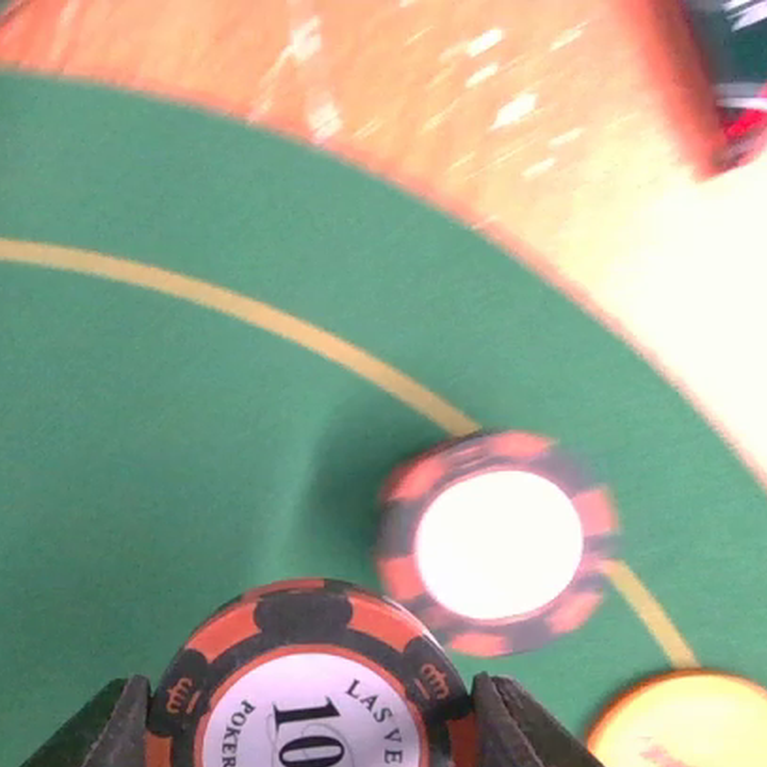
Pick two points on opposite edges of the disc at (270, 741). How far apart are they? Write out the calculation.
Real size: about 3.3 cm
Endpoints: (147, 741), (473, 741)
Apparent size = 473 - 147 = 326 px
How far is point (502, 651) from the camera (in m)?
0.131
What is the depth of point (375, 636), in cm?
8.6
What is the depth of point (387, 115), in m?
0.154
